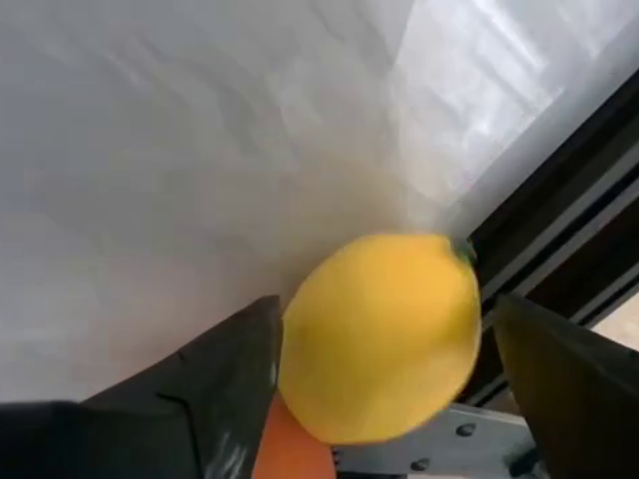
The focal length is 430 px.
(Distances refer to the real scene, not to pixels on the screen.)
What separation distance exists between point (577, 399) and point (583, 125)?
0.084 metres

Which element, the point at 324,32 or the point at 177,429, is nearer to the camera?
the point at 177,429

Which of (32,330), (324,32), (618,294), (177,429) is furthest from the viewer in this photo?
(618,294)

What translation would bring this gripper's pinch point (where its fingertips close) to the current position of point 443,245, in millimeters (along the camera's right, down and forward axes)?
(18, -17, 10)

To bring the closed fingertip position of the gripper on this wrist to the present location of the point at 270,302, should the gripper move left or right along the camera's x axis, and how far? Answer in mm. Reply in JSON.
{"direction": "left", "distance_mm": 28}

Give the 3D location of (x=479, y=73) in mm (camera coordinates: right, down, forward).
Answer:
(38, -40, 101)

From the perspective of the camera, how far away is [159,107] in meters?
0.092

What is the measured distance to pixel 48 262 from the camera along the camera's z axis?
11.1 centimetres

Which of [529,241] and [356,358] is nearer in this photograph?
[356,358]

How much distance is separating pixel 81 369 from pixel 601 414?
13.9cm

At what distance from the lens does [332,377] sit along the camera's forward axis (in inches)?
4.37

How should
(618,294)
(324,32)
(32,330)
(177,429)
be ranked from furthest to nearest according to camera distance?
1. (618,294)
2. (32,330)
3. (324,32)
4. (177,429)

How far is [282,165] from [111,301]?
0.206 feet

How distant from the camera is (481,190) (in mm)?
126

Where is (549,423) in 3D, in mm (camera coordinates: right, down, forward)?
(44, 35, 79)

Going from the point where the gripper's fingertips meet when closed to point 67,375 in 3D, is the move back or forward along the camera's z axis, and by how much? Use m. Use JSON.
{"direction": "forward", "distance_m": 0.030}

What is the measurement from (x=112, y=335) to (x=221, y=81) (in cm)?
8.5

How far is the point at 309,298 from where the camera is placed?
0.118 metres

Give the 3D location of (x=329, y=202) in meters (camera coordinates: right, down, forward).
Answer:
(0.003, -0.010, 0.118)

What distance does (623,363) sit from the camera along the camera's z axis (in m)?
0.065

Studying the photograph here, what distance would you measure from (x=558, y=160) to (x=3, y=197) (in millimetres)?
144

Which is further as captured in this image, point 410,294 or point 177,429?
point 410,294

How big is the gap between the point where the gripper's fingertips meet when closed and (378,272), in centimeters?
1.1

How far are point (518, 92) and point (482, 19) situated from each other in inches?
0.90

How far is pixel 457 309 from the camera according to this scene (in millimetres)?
108

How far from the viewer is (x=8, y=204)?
3.89 inches

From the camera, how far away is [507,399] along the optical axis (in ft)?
0.566
